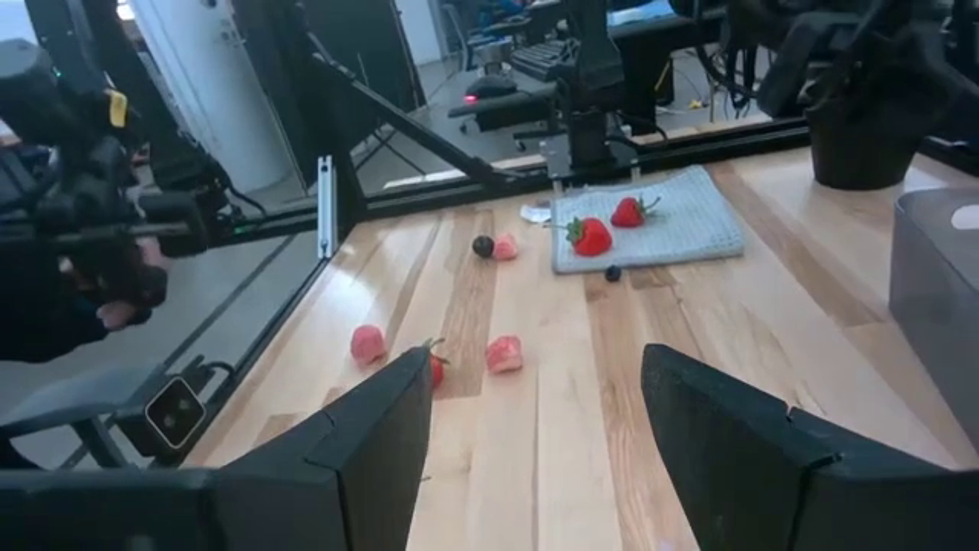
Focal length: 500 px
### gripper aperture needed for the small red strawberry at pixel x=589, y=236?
0.042 m

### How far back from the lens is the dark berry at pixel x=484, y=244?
0.558 m

